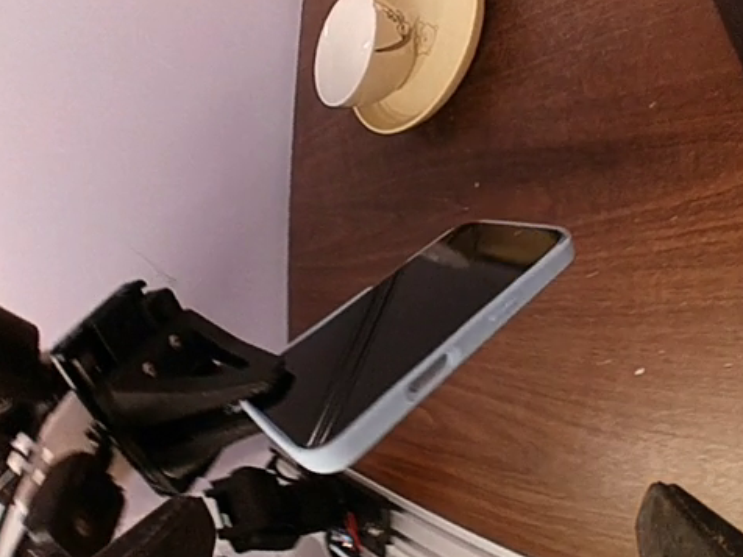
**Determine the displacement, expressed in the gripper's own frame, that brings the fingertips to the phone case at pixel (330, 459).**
2.9 centimetres to the left; 4.2 centimetres down; 5.7 centimetres forward

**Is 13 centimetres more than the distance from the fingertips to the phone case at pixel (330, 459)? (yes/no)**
yes

